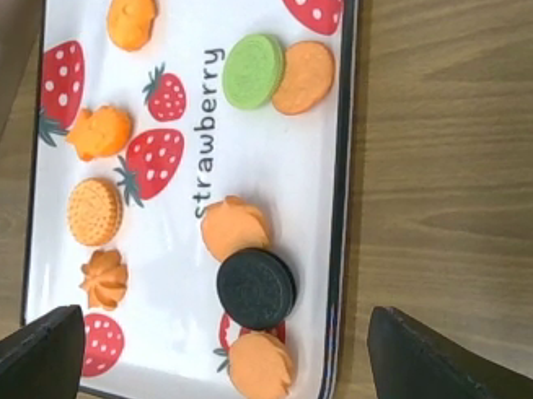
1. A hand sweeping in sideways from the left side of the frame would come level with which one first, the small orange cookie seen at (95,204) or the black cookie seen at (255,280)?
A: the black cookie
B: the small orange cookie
B
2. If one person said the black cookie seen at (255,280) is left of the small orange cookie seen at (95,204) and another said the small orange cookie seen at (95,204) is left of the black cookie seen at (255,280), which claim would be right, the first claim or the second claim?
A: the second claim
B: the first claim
A
